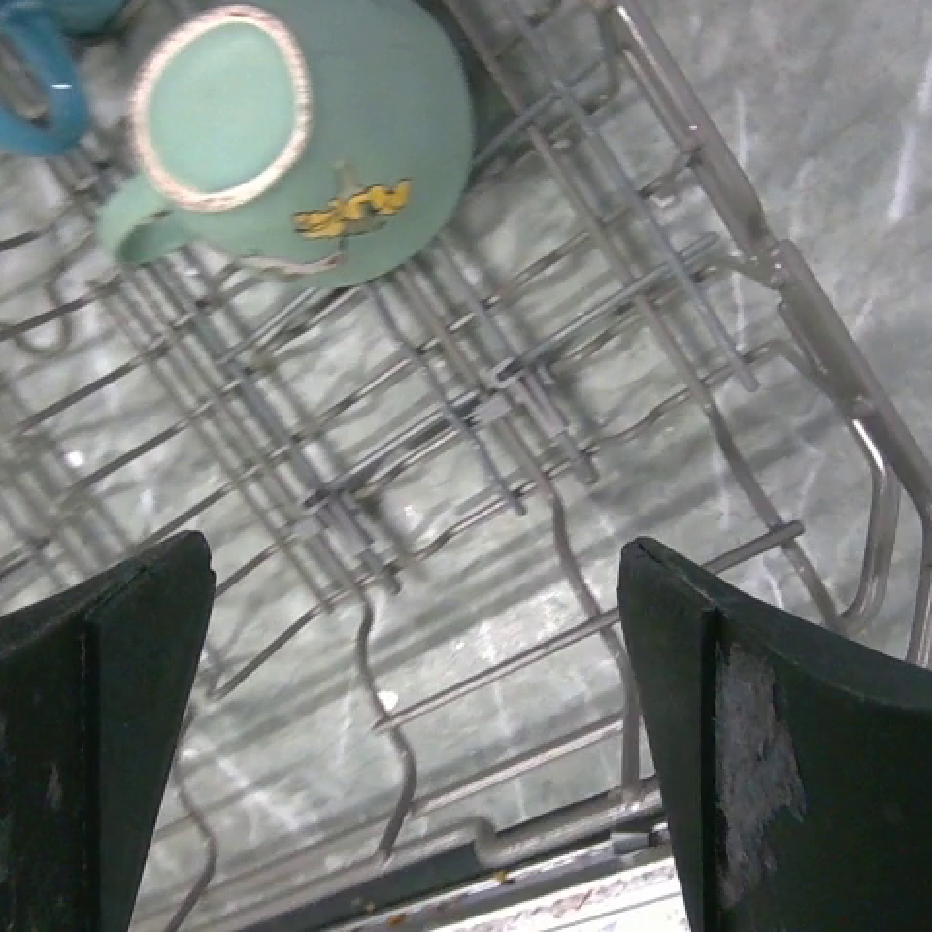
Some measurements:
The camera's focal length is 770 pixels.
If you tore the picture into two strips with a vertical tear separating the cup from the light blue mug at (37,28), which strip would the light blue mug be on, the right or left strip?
left
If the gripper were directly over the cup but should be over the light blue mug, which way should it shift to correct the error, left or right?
left
